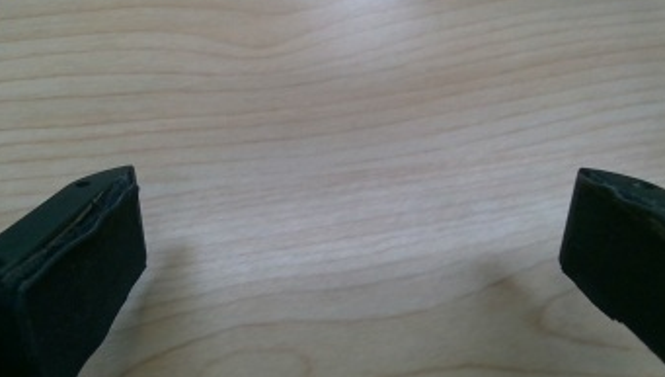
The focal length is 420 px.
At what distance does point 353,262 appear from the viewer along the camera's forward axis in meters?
0.107

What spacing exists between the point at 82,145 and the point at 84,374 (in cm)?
6.1

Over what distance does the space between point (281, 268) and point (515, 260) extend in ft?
0.194

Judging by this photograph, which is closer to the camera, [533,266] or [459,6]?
[533,266]

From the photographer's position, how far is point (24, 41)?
0.425 ft

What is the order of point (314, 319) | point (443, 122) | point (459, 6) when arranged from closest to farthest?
point (314, 319)
point (443, 122)
point (459, 6)

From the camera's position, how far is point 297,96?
0.127 m

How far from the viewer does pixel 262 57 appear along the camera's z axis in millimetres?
132

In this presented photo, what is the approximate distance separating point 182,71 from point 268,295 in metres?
0.074

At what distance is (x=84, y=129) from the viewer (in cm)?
11.8

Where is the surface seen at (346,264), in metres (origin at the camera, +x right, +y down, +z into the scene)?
(0.003, 0.019, 0.107)

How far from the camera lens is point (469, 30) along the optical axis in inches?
5.63

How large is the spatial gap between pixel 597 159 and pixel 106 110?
0.472ft

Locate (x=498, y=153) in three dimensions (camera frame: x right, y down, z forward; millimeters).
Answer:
(47, -10, 124)

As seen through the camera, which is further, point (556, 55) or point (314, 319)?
point (556, 55)

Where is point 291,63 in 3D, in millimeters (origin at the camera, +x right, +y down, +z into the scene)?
(-13, -40, 132)

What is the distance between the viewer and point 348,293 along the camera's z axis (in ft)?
0.340

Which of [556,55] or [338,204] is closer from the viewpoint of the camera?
[338,204]

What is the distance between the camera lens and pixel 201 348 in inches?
3.79

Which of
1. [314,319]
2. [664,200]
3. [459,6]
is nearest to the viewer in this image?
[664,200]

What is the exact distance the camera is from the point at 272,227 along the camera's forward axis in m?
0.110

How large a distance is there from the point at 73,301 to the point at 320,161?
71 mm

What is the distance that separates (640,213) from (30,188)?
0.138m
